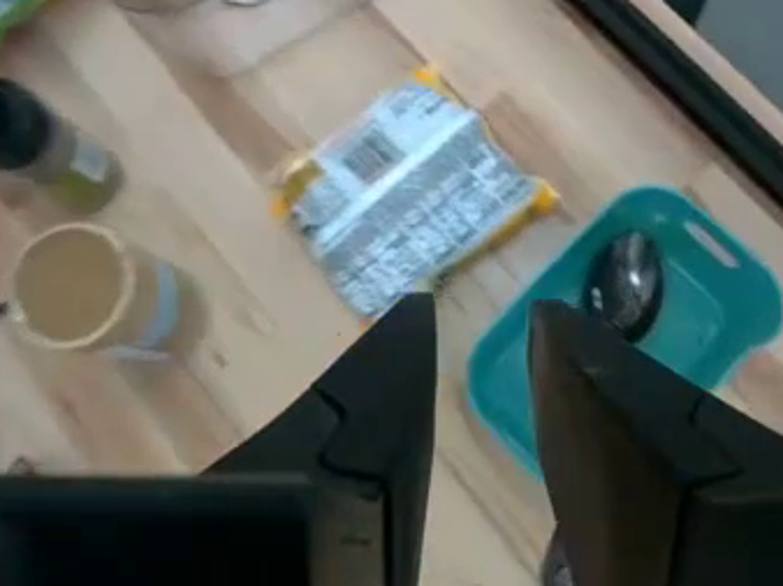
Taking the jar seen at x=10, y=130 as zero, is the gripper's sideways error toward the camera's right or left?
Right
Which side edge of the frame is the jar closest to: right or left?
Left
